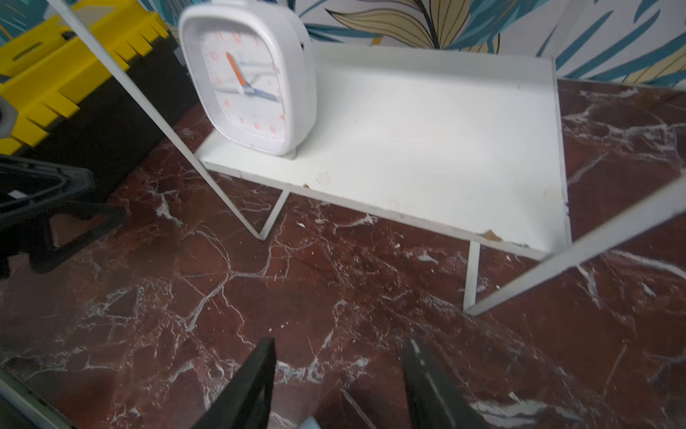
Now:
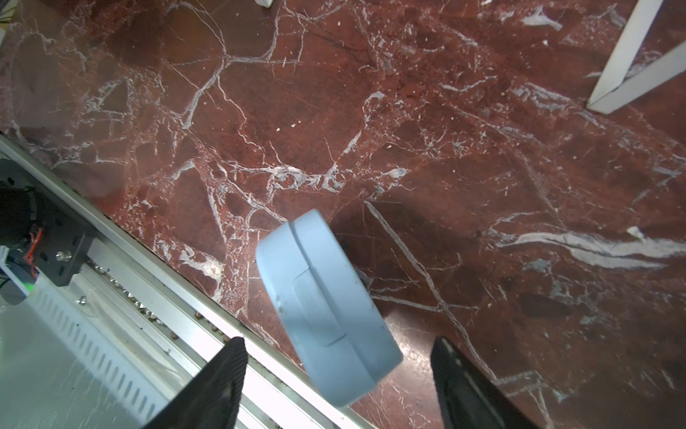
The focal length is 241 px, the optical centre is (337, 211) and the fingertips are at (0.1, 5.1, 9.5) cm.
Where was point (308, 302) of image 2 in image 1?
out of view
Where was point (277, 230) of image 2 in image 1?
out of view
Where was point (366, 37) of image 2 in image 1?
[330, 262]
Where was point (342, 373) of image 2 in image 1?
out of view
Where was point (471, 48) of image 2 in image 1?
[394, 272]
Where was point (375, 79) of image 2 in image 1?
[339, 291]
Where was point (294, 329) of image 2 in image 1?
out of view
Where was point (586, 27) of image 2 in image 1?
[450, 263]
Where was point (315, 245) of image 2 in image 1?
out of view
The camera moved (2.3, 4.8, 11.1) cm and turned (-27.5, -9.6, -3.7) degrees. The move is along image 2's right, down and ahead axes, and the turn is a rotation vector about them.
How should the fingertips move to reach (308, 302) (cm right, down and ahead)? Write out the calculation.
Match in image 1: out of view, so can't triangulate
Estimated depth ≈ 10.4 cm
Right of the camera ≈ -1.2 cm
Down from the camera ≈ 3.7 cm
From the fingertips = (right, down, depth) − fingertips = (-1.2, 3.7, 10.4) − (0.1, 5.1, 9.5) = (-1.3, -1.4, 0.9) cm
Between the fingers? maybe
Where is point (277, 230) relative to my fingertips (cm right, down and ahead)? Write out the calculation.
Match in image 1: out of view, so can't triangulate
Estimated depth ≈ 12.7 cm
Right of the camera = (x − centre x) × depth ÷ focal length = (277 − 337) × 12.7 ÷ 241 = -3.2 cm
Down from the camera = (y − centre y) × depth ÷ focal length = (230 − 211) × 12.7 ÷ 241 = 1.0 cm
From the fingertips = (right, down, depth) − fingertips = (-3.2, 1.0, 12.7) − (0.1, 5.1, 9.5) = (-3.3, -4.1, 3.2) cm
Between the fingers? no
